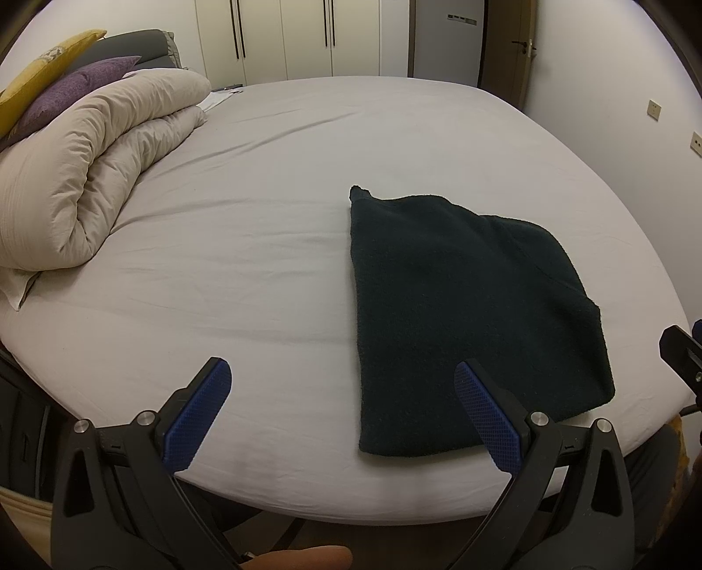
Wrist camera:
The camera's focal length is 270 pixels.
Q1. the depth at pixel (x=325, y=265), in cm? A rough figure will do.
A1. 25 centimeters

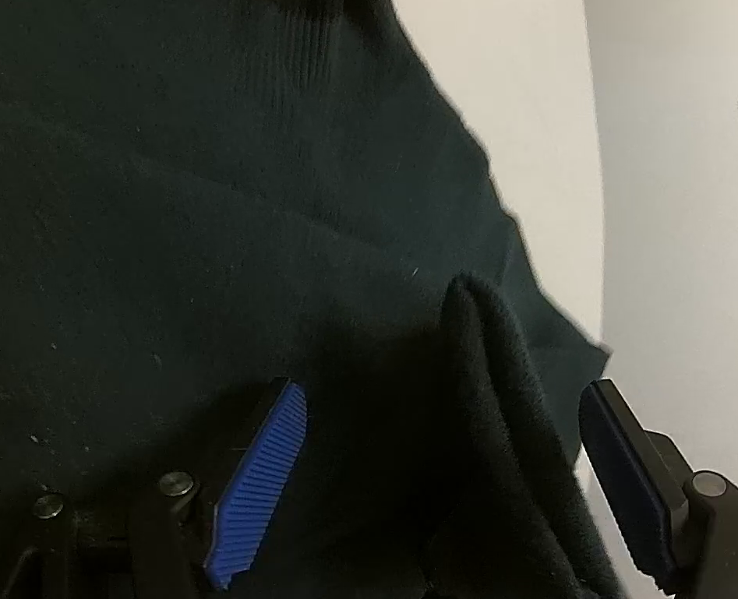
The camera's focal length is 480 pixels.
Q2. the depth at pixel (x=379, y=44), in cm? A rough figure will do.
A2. 16 centimeters

